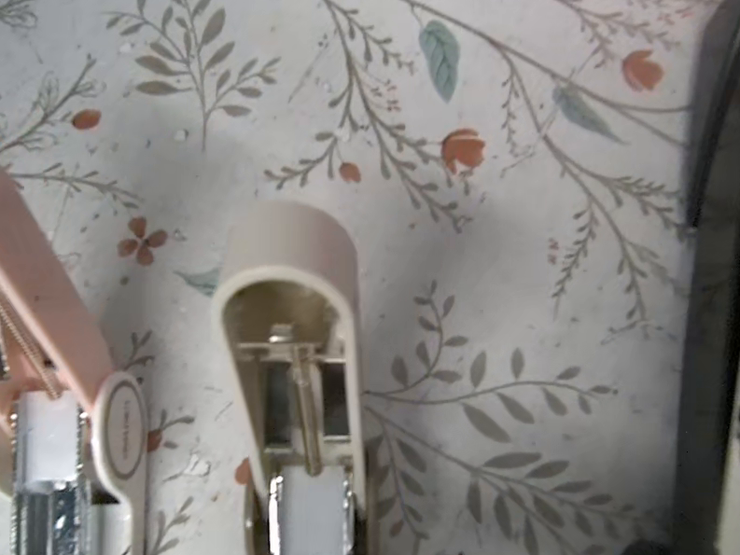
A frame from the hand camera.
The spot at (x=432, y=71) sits 18 cm from the camera.
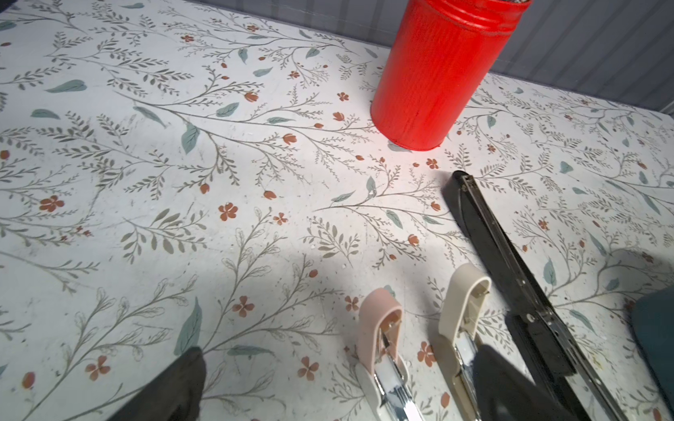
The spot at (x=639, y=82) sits 56 cm from the camera.
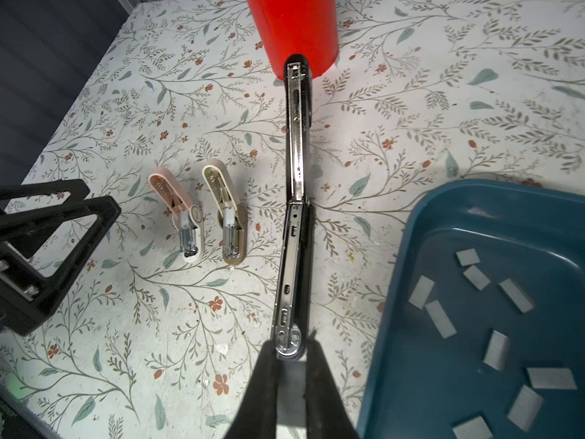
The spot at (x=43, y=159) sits 47 cm from the camera.
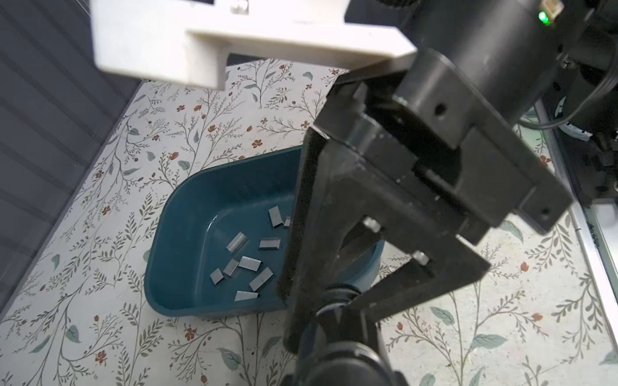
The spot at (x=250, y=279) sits 35 cm from the camera.
